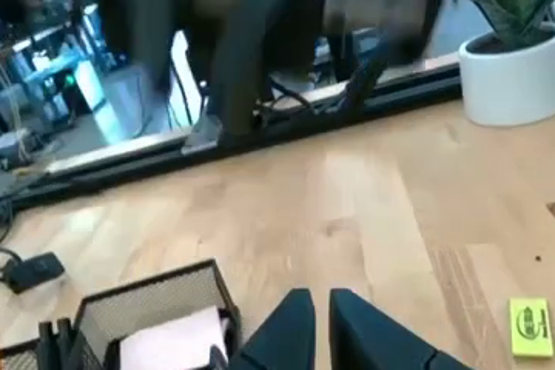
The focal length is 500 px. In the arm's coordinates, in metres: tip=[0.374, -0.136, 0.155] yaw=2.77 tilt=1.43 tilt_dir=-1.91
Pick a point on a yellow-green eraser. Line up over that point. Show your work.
Yellow-green eraser: at (531, 326)
Going straight down, the gripper lands: below the image
Gap right in the image ~ 0.105 m
Gap up in the image ~ 0.131 m
Image right, in the arm's axes = (cos(yaw), sin(yaw)) = (cos(2.77), sin(2.77)) = (-0.932, 0.363)
Image up, in the arm's axes = (-sin(yaw), cos(yaw)) = (-0.363, -0.932)
Move = gap right * image right + gap up * image up = 0.105 * (-0.932, 0.363) + 0.131 * (-0.363, -0.932) = (-0.145, -0.084) m
Goal = tip + move = (0.374, -0.136) + (-0.145, -0.084) = (0.229, -0.220) m
Length of the move = sqrt((-0.145)**2 + (-0.084)**2) = 0.168 m
Lined up before moving (within 0.02 m)? 0.168 >= 0.02, so no
